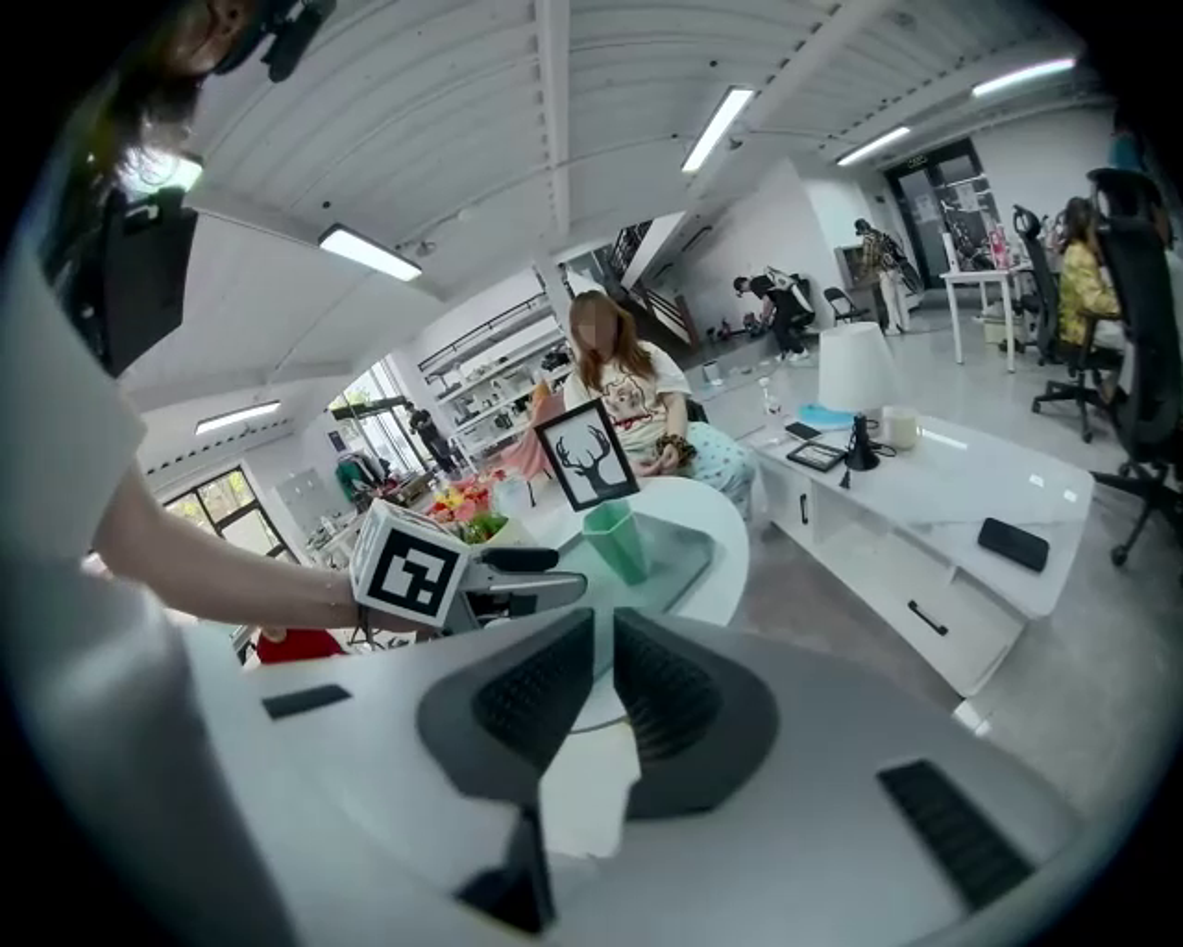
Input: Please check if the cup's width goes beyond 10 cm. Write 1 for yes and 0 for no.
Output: 0
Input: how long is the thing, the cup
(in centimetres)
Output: The physical length of the cup comes to roughly 10.2 cm.
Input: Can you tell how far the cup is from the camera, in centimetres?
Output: The cup lies at roughly 30.4 cm from the camera.
